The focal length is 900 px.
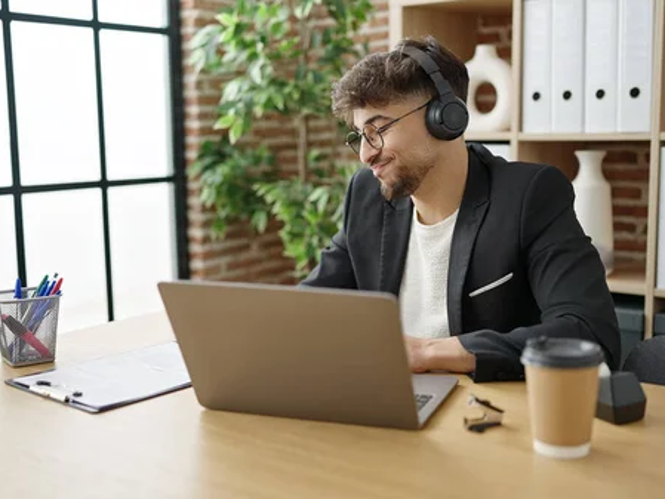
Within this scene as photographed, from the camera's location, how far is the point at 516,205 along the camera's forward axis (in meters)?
1.71

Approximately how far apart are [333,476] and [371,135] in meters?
0.89

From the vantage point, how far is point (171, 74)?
358 centimetres

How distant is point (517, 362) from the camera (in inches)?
55.4

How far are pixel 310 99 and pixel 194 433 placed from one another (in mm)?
2289

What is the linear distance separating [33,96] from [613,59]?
1.90 meters

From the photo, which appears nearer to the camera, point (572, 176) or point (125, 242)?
point (572, 176)

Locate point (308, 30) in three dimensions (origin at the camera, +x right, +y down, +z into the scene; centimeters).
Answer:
(-10, -89, 366)

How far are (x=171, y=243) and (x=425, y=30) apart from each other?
1.37 m

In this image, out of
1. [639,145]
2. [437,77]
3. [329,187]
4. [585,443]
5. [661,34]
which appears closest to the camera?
[585,443]

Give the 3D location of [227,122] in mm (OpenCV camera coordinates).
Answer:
(-389, -472, 3352)

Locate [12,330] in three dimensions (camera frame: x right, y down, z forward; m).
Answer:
(-0.56, 0.14, 1.58)

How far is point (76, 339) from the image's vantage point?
177cm

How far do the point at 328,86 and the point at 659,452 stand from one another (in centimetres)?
244

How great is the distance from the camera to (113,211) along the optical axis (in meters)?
3.44

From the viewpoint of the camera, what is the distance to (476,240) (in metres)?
1.73

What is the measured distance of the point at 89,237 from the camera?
3365 mm

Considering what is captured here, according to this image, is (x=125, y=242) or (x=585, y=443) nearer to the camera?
(x=585, y=443)

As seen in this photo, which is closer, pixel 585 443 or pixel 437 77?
pixel 585 443

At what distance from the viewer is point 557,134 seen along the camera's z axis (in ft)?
8.83

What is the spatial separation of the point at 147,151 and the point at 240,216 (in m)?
0.45

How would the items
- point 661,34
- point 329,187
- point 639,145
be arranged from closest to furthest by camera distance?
point 661,34, point 639,145, point 329,187

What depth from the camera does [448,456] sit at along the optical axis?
1.10 meters
